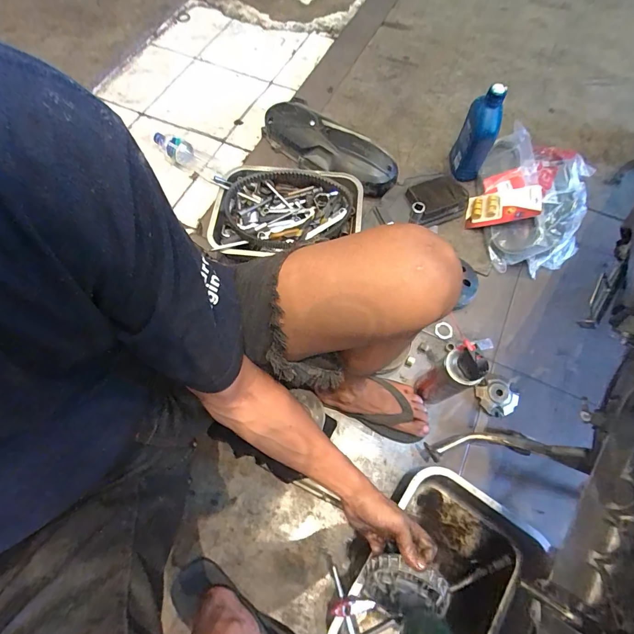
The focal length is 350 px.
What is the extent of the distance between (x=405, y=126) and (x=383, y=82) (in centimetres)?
18.0

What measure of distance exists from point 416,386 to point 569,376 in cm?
36.4

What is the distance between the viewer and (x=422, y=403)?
72.8 centimetres

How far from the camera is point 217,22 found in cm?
147.3

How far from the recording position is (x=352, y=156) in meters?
0.95

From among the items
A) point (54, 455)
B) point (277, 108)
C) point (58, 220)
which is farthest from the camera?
point (277, 108)

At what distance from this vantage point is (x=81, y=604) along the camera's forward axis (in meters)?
0.30

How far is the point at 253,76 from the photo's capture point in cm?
129.6

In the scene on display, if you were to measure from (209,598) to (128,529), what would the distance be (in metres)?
0.31

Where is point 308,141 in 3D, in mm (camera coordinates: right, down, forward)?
(-23, -513, 1013)

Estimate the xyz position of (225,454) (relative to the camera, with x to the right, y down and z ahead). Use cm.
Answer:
(-18.4, 27.7, 70.1)

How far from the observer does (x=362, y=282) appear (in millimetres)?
303

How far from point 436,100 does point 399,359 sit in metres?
0.90

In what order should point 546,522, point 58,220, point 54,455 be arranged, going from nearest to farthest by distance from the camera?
1. point 58,220
2. point 54,455
3. point 546,522

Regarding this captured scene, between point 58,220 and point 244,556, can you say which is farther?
point 244,556

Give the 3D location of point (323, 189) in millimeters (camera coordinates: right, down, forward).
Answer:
(17, -345, 934)

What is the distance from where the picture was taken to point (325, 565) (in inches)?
25.06

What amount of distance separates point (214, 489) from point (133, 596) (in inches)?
14.01

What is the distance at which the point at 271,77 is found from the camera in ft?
4.22

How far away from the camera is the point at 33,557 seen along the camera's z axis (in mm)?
322

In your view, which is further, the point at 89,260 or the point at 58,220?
the point at 89,260

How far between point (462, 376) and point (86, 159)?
1.813 ft

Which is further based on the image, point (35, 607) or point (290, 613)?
point (290, 613)
